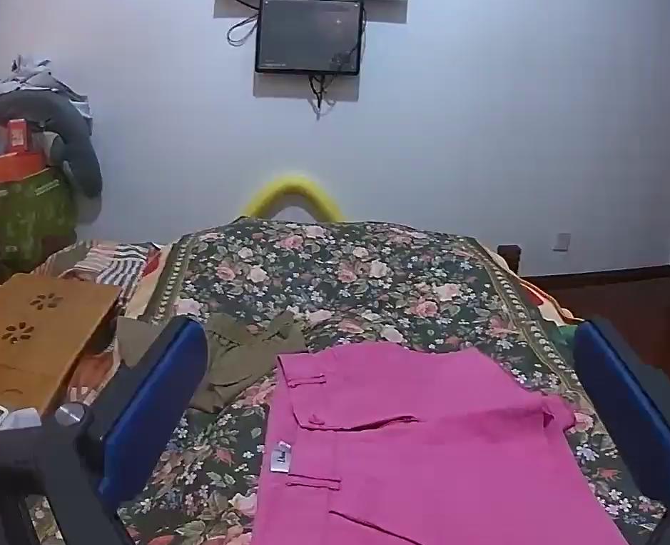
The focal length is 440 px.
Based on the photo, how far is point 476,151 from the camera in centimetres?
173.9

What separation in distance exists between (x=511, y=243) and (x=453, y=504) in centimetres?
179.0

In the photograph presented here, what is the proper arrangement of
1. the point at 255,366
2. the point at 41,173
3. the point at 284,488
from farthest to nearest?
1. the point at 41,173
2. the point at 255,366
3. the point at 284,488

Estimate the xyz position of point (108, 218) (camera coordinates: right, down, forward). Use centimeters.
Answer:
(-102.7, -20.2, 178.4)

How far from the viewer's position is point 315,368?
588mm

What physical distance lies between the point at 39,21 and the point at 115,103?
593mm

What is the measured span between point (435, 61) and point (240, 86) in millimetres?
794

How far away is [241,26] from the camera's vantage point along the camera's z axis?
1484mm

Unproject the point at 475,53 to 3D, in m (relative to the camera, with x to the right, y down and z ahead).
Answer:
(0.565, -0.886, 1.558)

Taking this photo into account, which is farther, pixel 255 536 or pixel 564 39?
pixel 564 39

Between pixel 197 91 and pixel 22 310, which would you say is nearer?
pixel 22 310

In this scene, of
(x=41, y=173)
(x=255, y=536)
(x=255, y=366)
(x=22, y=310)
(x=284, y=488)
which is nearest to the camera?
(x=255, y=536)

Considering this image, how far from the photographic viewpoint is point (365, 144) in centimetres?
170.5

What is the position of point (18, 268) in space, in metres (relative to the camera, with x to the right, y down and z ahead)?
(-1.222, 0.048, 1.370)

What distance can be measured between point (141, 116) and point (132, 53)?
0.878ft

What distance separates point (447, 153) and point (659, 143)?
1229 millimetres

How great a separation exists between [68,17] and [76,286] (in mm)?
1318

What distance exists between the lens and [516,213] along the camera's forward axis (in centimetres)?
187.3

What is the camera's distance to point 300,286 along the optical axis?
930mm

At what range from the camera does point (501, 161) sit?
1762 millimetres

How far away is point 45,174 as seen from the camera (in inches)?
56.84

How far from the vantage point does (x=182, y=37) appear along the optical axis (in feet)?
4.881

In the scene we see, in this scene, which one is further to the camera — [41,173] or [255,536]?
[41,173]
